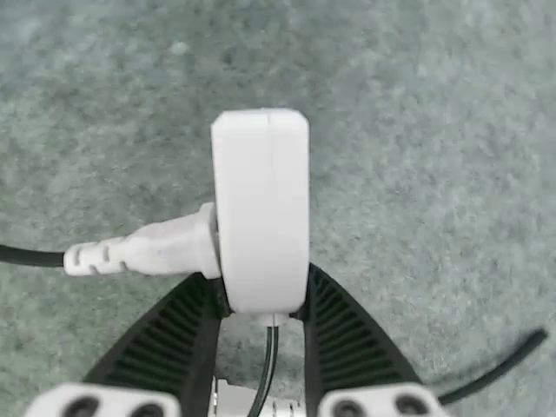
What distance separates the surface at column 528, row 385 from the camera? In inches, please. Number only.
10.4

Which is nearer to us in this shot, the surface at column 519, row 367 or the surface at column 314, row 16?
surface at column 314, row 16

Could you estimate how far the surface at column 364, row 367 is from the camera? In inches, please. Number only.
3.4

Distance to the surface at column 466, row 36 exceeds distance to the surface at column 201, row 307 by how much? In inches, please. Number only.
5.2

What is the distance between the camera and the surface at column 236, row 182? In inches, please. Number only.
3.9

